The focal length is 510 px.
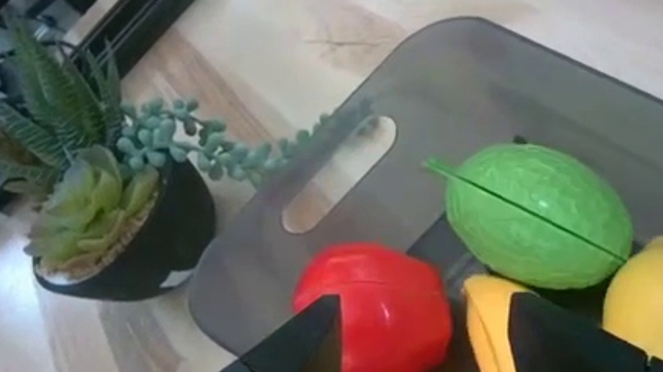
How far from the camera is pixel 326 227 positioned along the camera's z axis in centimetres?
20.2

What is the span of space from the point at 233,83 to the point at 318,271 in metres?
0.23

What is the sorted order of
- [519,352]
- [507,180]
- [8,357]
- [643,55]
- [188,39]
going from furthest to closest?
[188,39] → [8,357] → [643,55] → [507,180] → [519,352]

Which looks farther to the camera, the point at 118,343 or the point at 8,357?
the point at 8,357

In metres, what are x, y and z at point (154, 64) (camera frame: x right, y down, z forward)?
(-0.151, -0.103, 0.460)

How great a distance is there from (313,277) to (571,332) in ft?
0.38

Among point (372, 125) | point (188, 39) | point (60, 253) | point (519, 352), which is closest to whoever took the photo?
point (519, 352)

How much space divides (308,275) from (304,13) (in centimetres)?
24.4

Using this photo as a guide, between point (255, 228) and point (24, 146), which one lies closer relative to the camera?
point (255, 228)

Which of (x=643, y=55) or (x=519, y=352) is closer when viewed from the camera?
(x=519, y=352)

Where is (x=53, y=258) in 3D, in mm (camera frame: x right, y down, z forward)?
(-133, 35, 254)

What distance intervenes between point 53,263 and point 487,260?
214 mm

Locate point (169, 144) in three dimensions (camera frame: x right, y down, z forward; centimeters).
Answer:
(-8.4, -2.1, 27.7)

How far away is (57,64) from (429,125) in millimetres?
190

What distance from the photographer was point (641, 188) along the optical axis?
0.521 ft

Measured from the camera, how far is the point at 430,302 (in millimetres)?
175

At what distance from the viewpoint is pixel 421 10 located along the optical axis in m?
0.31

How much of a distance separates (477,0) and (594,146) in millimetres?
158

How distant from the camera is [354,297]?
17.5cm

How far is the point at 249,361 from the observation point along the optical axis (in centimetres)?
7.3

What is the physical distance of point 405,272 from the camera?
18.1 cm

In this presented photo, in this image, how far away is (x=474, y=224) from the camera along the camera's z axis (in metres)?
0.18

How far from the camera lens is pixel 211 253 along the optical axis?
18.3 centimetres
